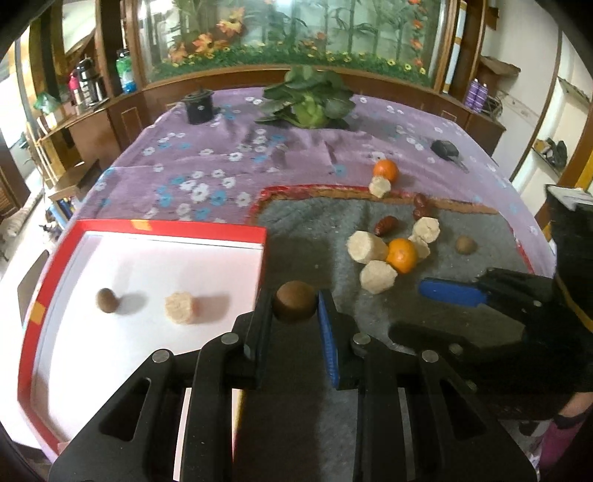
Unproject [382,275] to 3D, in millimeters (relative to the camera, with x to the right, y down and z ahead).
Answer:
(71, 27, 173)

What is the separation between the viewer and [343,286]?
18.3 cm

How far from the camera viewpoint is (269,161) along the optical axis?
0.30 m

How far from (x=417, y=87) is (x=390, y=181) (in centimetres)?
125.6

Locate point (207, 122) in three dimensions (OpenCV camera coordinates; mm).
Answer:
(-176, -244, 396)

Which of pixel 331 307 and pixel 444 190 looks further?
pixel 444 190

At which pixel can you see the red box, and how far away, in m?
[264,256], 0.171 m

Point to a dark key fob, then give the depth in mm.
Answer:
(446, 150), 344 mm

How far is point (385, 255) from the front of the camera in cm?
18.5

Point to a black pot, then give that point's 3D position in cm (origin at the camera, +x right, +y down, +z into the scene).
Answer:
(199, 108), at (-18.8, -26.8, 37.1)

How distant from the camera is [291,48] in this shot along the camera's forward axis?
2.954 ft

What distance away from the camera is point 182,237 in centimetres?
20.0

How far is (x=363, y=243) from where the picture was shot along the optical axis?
182 mm

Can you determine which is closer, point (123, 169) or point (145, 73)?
point (123, 169)

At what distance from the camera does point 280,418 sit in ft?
0.39

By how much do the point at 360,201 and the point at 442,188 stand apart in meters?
0.16

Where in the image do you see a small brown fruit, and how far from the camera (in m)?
[106, 299], 0.141 m

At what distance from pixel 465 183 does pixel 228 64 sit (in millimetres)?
1231

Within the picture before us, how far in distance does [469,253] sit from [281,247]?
8.67 inches

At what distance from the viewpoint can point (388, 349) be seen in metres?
0.07

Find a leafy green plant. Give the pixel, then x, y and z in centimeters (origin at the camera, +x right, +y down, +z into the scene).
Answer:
(308, 100), at (2.4, -23.5, 32.7)

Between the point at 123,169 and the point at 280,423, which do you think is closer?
the point at 280,423

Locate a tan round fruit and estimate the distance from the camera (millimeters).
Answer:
(466, 245), 201 millimeters
